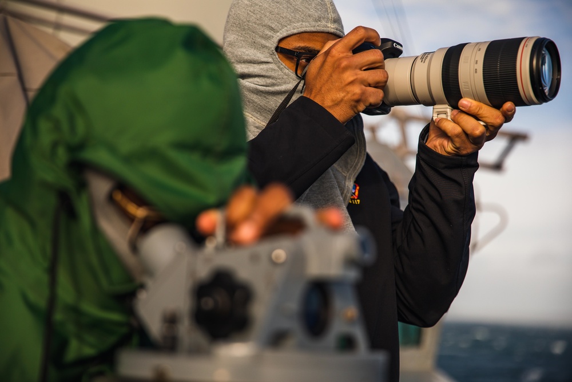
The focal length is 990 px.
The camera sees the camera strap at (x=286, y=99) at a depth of 1.4 meters.
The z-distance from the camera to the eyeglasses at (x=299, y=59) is 1.4 meters.
